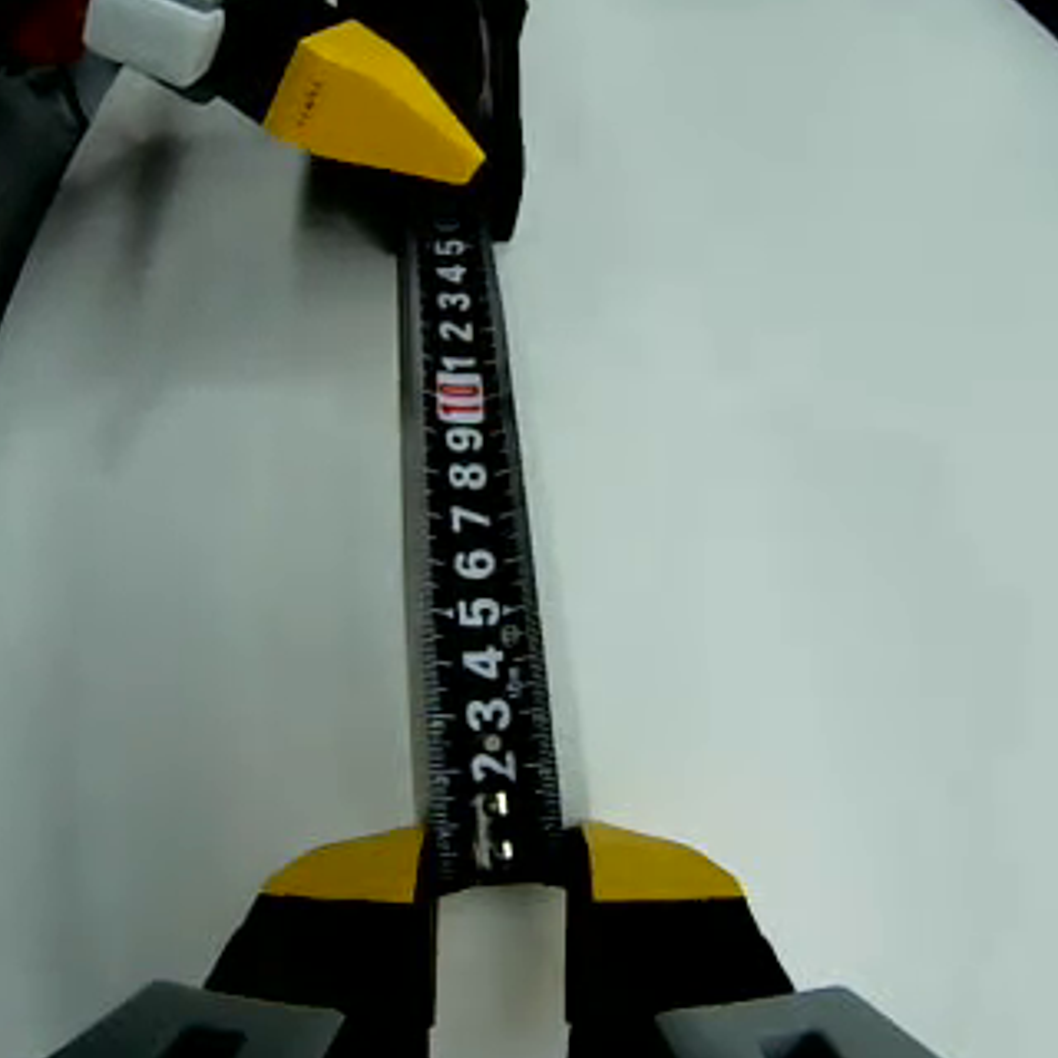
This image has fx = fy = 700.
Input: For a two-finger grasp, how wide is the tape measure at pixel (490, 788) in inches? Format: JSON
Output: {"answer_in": 1}
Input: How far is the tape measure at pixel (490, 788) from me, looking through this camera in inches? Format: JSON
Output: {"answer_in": 4}
